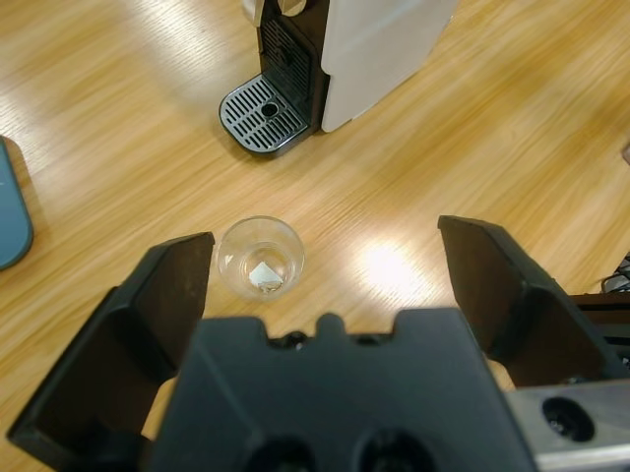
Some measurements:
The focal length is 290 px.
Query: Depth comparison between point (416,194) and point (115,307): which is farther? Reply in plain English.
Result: In this photo, of point (416,194) and point (115,307), the more distant one is point (416,194).
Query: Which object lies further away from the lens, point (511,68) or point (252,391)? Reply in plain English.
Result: In terms of distance to the camera, between point (511,68) and point (252,391) the larger belongs to point (511,68).
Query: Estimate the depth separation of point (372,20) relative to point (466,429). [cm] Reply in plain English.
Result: How much farther point (372,20) is than point (466,429) from the camera: 18.9 cm.
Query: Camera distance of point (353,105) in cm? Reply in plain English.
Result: Relative to the camera, point (353,105) sits at a depth of 33.9 cm.
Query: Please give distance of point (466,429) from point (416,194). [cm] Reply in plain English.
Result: Between point (466,429) and point (416,194), the distance is 34.8 cm.
